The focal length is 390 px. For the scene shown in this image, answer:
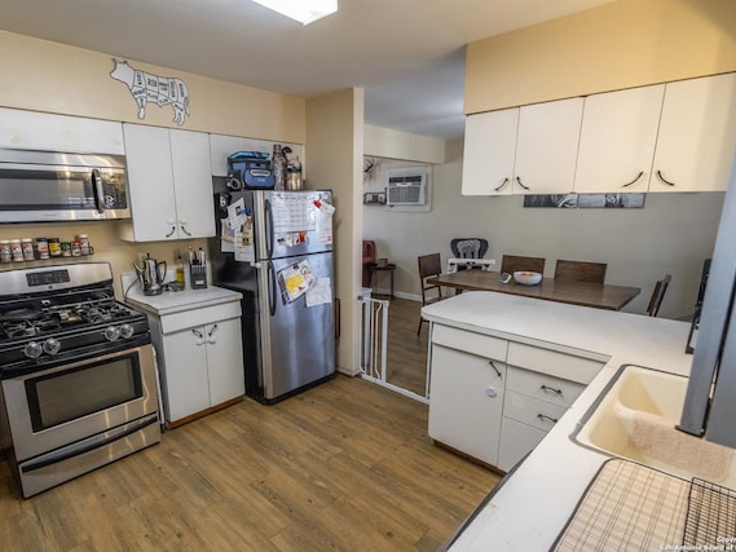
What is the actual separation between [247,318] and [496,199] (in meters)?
3.61

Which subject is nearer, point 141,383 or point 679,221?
point 141,383

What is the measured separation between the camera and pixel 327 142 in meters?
3.18

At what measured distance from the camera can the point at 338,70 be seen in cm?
256

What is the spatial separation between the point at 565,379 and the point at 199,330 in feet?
7.15

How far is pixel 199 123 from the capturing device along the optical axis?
270cm

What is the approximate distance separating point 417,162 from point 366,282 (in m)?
2.08

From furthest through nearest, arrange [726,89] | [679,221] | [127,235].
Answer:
[679,221]
[127,235]
[726,89]

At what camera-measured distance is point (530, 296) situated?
2.98m

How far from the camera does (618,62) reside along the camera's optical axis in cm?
178

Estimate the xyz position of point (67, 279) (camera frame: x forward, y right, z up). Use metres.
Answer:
(2.36, -1.86, -0.02)

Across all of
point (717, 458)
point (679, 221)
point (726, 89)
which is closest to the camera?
point (717, 458)

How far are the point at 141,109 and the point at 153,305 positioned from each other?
4.08ft

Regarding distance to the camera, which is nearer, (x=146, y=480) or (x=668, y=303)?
(x=146, y=480)

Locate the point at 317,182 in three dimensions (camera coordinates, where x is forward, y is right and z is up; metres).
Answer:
(3.33, -0.44, 0.80)

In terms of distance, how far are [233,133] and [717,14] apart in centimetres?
272

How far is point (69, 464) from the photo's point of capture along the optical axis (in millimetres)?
2034

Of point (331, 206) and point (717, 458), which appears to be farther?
point (331, 206)

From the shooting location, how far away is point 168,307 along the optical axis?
240cm

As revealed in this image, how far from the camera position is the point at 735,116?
158cm

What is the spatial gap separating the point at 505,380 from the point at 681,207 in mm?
3189

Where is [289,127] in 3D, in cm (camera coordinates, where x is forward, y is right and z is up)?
(324, -66, 124)

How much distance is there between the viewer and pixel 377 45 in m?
2.17
